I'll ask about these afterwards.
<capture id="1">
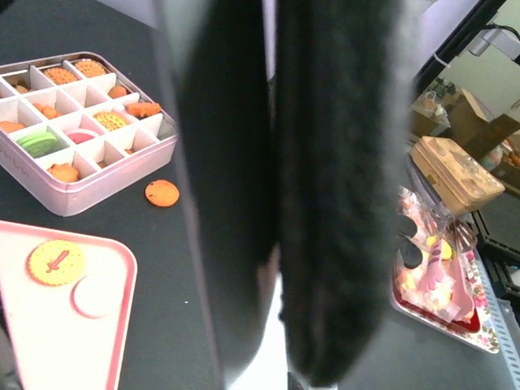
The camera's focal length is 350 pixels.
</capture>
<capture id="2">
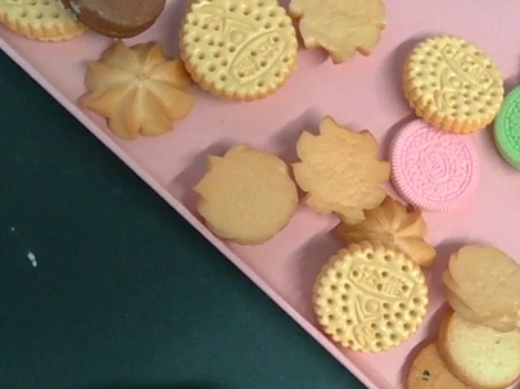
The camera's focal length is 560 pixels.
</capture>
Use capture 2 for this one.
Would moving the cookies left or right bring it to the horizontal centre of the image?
Left.
